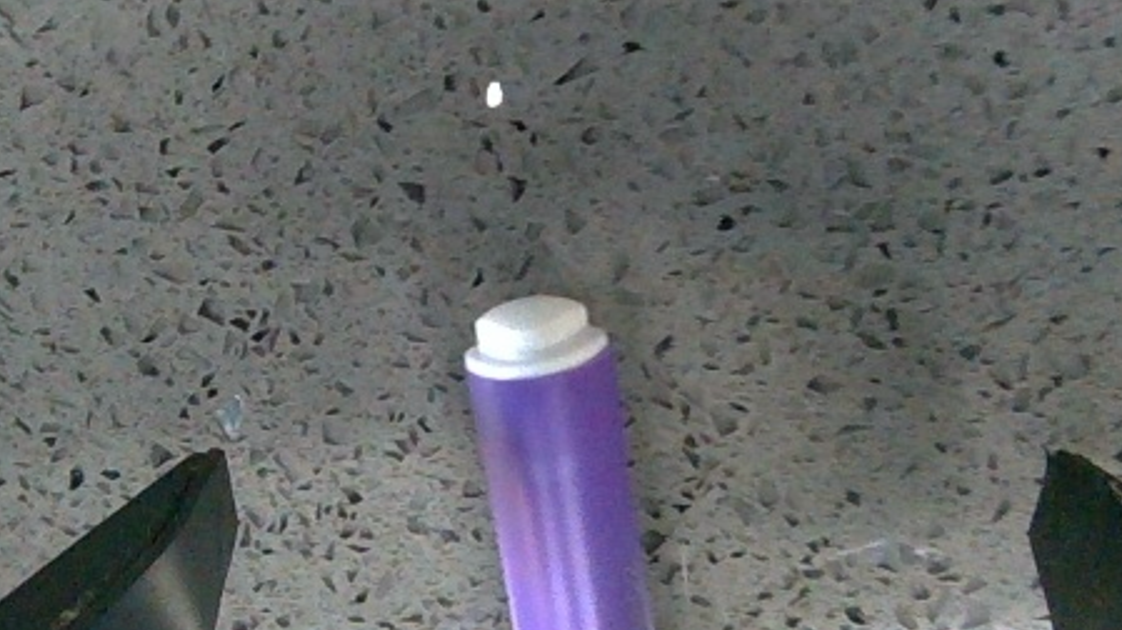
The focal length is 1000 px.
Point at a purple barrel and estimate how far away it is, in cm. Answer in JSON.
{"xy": [543, 373], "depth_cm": 10.2}
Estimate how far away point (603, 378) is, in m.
0.105
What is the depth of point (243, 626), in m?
0.121
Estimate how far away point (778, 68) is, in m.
0.107
